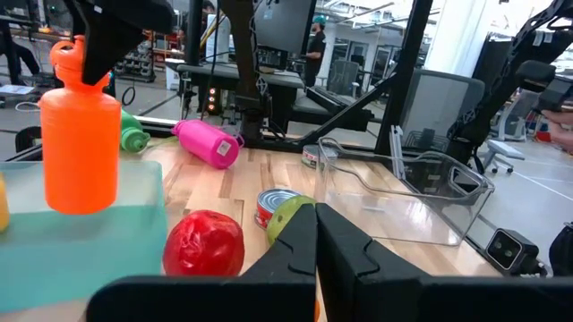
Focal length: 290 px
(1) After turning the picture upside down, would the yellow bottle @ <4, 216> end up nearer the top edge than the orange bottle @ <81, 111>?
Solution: yes
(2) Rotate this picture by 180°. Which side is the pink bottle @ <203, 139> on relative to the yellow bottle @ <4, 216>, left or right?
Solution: left
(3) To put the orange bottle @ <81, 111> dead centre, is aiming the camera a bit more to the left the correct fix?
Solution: yes
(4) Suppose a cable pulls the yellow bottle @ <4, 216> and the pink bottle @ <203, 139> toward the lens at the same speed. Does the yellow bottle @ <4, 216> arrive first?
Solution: yes
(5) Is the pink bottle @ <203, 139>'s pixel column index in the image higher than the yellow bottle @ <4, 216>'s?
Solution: yes
